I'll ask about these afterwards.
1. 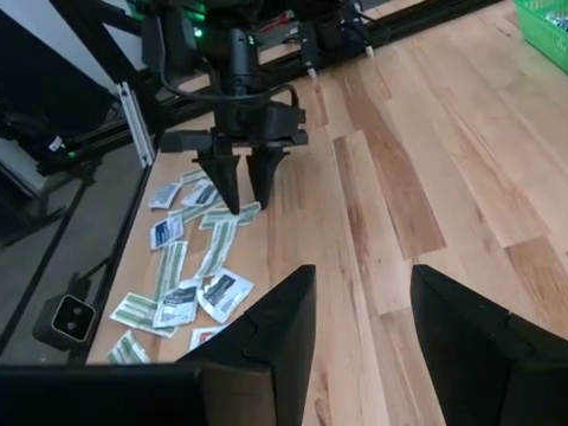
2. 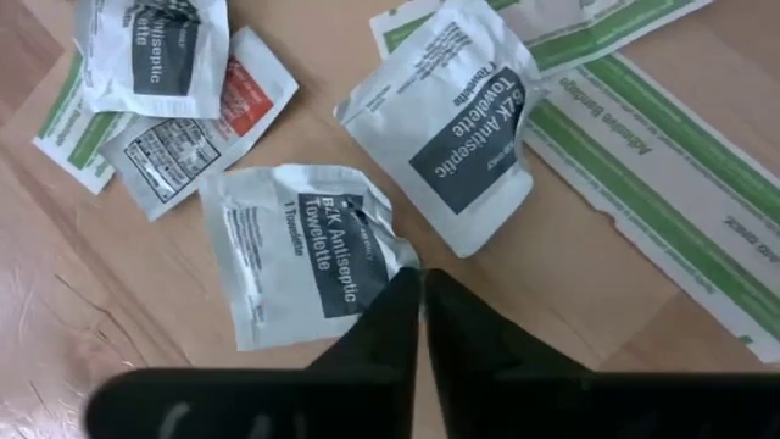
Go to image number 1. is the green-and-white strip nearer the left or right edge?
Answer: Left
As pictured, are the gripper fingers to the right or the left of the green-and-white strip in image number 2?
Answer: Left
